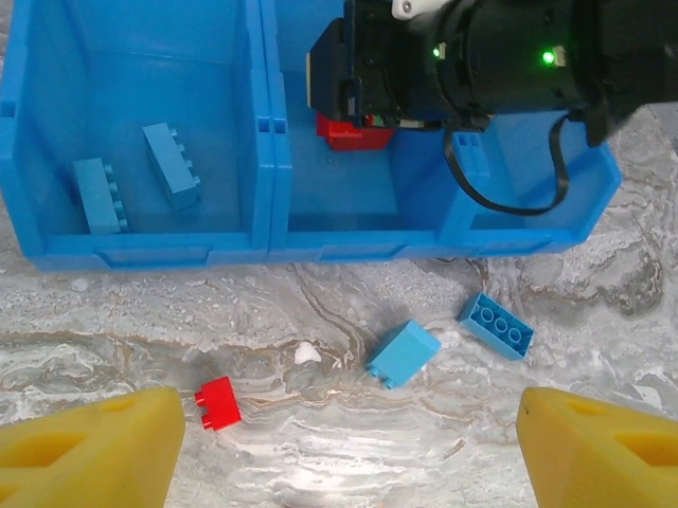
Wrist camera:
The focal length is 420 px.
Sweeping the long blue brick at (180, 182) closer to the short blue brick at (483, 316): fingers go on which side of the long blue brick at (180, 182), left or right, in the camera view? left
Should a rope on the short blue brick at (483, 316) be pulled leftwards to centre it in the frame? yes
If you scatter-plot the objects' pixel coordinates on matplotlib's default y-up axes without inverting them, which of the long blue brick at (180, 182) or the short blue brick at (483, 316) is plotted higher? the short blue brick
